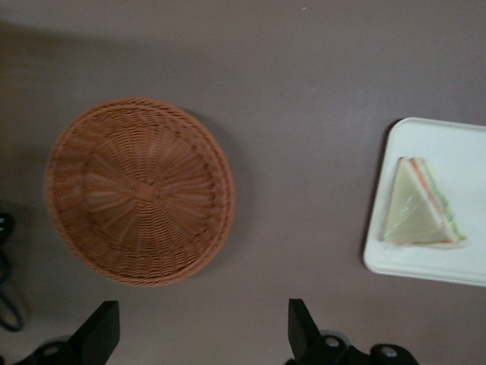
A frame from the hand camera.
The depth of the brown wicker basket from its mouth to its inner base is 42 millimeters.
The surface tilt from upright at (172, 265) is 38°.
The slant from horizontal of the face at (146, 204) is 1°.
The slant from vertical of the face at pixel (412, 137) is 89°.
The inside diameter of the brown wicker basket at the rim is 270 millimeters.
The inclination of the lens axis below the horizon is 82°.
